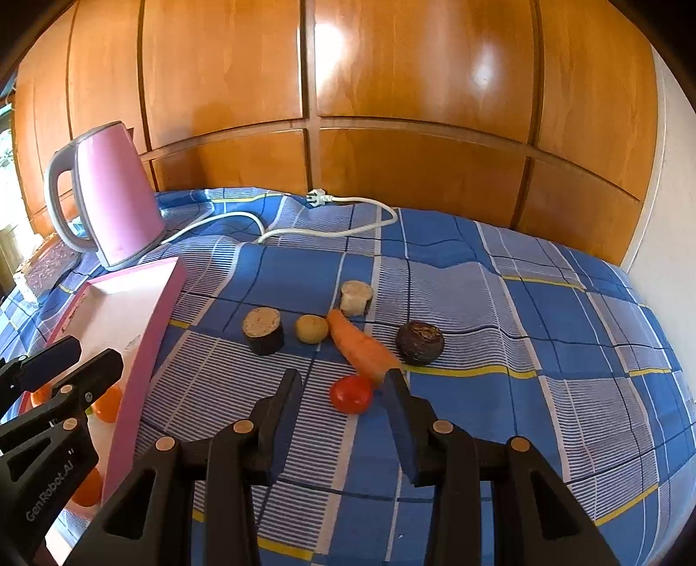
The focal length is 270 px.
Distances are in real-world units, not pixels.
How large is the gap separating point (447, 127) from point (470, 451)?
0.454 metres

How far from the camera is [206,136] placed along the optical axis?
0.398 m

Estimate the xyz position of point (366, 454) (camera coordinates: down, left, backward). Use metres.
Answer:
(0.100, -0.016, -0.159)

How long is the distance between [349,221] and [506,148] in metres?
0.311

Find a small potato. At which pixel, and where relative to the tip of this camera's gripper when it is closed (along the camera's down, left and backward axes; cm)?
(311, 328), offset (-1.6, 2.7, -9.7)

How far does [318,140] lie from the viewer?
15.63 inches

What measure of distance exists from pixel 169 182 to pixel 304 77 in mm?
371

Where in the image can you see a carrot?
[361, 348]

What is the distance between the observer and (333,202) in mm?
445

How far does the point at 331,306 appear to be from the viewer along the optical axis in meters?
0.273

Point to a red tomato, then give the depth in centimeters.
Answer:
[350,394], 17.8 centimeters

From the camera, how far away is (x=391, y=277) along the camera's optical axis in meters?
0.295

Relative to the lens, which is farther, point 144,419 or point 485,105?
point 485,105

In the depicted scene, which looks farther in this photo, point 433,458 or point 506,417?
point 506,417

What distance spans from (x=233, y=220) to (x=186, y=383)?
317 mm

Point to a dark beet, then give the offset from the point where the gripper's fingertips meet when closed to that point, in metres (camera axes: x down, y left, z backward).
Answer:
(419, 341), offset (-0.006, -0.062, -0.080)

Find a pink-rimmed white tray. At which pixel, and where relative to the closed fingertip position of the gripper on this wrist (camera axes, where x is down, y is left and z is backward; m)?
(152, 313), offset (-0.028, 0.180, -0.078)

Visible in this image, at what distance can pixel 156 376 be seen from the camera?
19.4 centimetres

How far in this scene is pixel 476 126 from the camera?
0.326 metres

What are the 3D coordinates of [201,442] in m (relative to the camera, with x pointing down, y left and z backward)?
(0.045, 0.046, -0.070)

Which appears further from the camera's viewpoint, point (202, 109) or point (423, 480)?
point (202, 109)

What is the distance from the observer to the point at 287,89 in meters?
0.334
